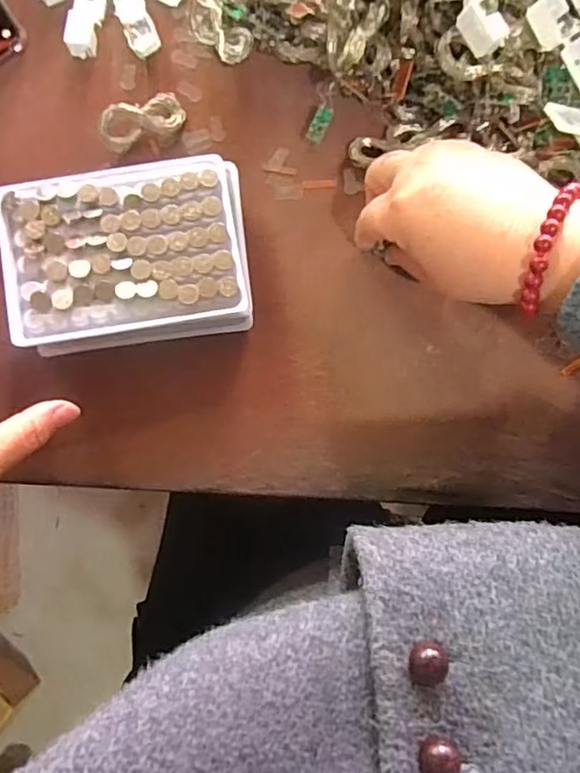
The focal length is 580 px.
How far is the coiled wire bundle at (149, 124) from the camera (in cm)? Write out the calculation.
Endpoints: (99, 132), (186, 112)
Actual span ≈ 5.7 cm
Span in the image = √((186 - 99)² + (132 - 112)²) = 89 px
Distance = focal length × actual span / span in the image = 580 × 5.7 / 89 = 37.1 cm
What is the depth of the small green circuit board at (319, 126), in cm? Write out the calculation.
Endpoints: (328, 105), (310, 142)
Actual span ≈ 2.6 cm
Span in the image = √((328 - 310)² + (142 - 105)²) = 41 px
Distance = focal length × actual span / span in the image = 580 × 2.6 / 41 = 36.8 cm
